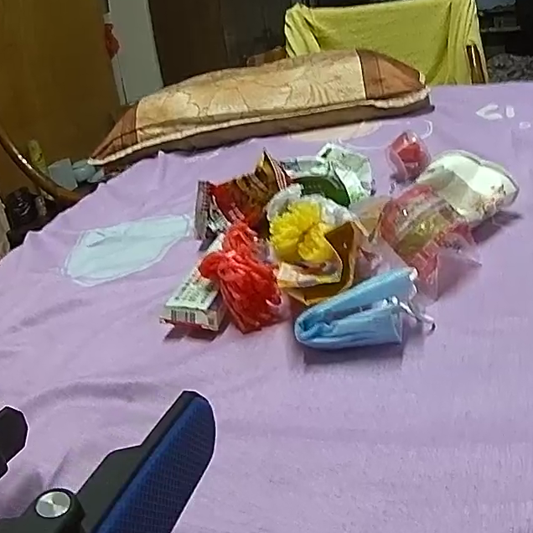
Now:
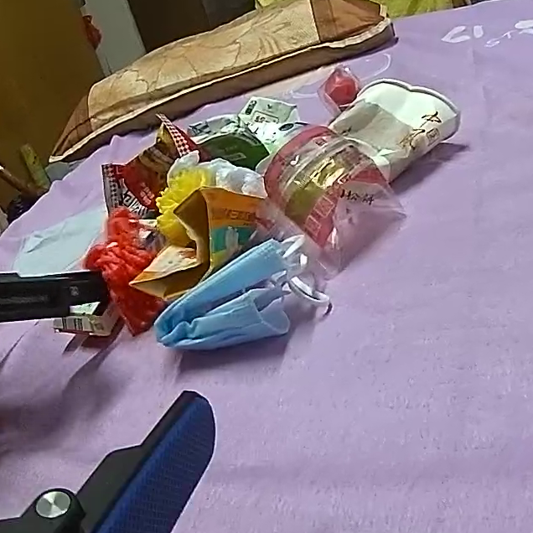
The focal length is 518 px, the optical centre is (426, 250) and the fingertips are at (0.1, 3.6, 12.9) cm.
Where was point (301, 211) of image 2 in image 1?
[410, 250]
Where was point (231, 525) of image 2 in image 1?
[399, 469]
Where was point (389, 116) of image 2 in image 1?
[463, 183]
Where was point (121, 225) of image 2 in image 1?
[243, 238]
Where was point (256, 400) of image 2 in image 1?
[386, 388]
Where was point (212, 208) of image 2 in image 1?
[354, 239]
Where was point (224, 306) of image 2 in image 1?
[360, 315]
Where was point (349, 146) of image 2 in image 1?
[448, 205]
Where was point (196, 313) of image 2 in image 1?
[333, 317]
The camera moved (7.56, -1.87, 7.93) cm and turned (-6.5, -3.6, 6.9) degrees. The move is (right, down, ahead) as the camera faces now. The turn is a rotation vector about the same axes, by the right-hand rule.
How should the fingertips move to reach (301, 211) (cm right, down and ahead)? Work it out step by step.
Same point in image 1: (410, 250)
Lens distortion: small
With the camera's turn undone = (410, 250) rotated by (6.5, 3.6, -6.9) degrees = (439, 191)
Shift in x = 439 - 301 = 138 px
Pixels from centre = 439 - 426 = 13 px
Depth = (focal length * move right - pixels from centre * move ahead) / shift = (518 * 7.56 - 13 * 7.93) / 138 = (3916.08 - 103.09) / 138 = 3812.99 / 138 = 27.6 cm
Right of the camera = (x - centre x) * depth / focal length = (301 - 426) * 27.6 / 518 = -6.7 cm
Down from the camera = (y - centre y) * depth / focal length = (211 - 250) * 27.6 / 518 = -2.1 cm
From the fingertips = (right, down, depth) - fingertips = (-6.7, -2.1, 27.6) - (0.1, 3.6, 12.9) = (-6.8, -5.7, 14.7) cm
Would the fingertips close on that exact spot? no
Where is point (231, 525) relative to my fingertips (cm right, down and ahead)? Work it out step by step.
Same point in image 1: (399, 469)
Lens distortion: too large to triangulate
Depth by eye ~ 15.4 cm
Right of the camera ~ -6.8 cm
Down from the camera ~ 9.7 cm
From the fingertips = (right, down, depth) - fingertips = (-6.8, 9.7, 15.4) - (0.1, 3.6, 12.9) = (-6.9, 6.1, 2.5) cm
Would the fingertips close on that exact spot? no
